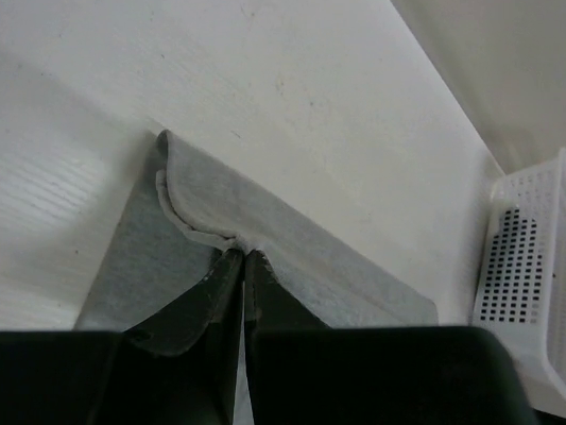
<question>distance from camera to point (349, 203)?</question>
<answer>approximately 41.7 cm</answer>
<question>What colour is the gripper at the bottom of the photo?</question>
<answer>The gripper is black.</answer>
<question>Quick one: the basket at (541, 272) nearer the lens than point (78, 26)?</question>
<answer>no</answer>
<question>Which is closest to the camera between point (220, 119) and point (373, 21)?</question>
<answer>point (220, 119)</answer>
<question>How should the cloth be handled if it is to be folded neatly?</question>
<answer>It should be grasped gently by an edge or corner, lifted slowly and laid over itself, with any creases then smoothed out.</answer>
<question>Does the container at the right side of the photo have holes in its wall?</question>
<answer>Yes, it has many.</answer>
<question>What distance separates point (119, 13) from the camera?</question>
<answer>approximately 24.6 cm</answer>
